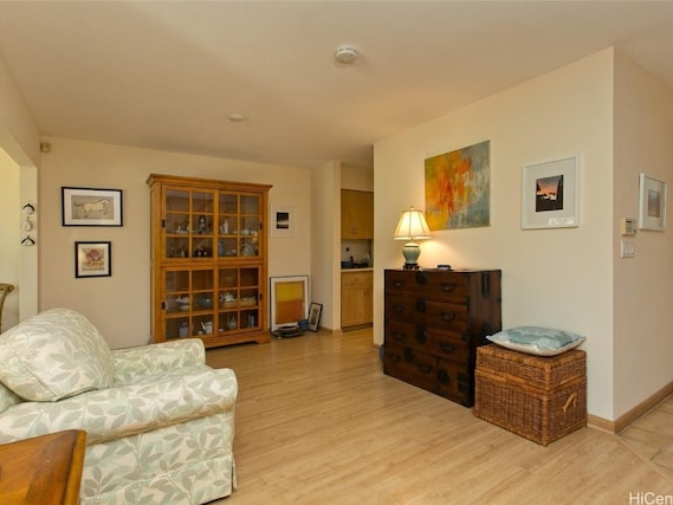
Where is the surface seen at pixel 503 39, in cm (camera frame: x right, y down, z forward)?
(97, -124, 215)

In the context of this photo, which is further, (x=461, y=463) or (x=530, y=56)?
(x=530, y=56)

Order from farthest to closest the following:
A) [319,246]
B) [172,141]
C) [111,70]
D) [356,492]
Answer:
1. [319,246]
2. [172,141]
3. [111,70]
4. [356,492]

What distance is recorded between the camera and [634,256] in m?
2.42

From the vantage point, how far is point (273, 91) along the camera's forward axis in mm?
2880

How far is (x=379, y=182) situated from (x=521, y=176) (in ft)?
5.56

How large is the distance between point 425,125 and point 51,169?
384 cm

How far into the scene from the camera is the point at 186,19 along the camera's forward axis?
1990mm

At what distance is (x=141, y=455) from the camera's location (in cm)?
155

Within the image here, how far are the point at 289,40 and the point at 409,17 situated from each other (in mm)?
696

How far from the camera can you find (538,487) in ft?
5.76

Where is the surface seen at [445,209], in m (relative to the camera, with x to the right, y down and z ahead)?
(0.98, -0.38, 3.34)

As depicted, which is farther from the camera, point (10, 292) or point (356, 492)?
point (10, 292)

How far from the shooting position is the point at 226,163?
496cm

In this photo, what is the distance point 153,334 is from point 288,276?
72.8 inches

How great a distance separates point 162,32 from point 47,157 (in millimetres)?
2758

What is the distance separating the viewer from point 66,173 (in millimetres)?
4054

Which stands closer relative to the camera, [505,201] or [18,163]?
[505,201]

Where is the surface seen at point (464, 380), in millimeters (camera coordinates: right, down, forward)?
(919, 916, 2660)

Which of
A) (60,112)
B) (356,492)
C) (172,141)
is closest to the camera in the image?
(356,492)

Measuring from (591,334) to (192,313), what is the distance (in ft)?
12.5

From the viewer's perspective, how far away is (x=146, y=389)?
1.57 m

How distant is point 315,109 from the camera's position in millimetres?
3226
